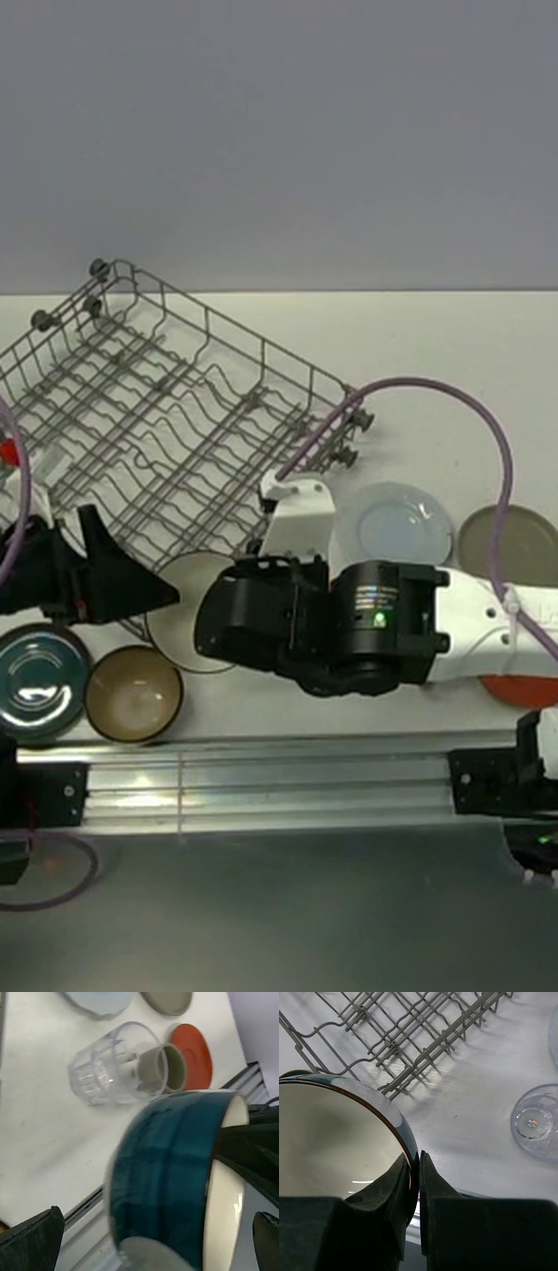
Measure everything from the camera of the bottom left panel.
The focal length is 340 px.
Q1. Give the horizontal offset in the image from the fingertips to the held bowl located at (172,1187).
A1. 0.7cm to the right.

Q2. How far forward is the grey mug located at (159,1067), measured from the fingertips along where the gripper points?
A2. About 29.2cm.

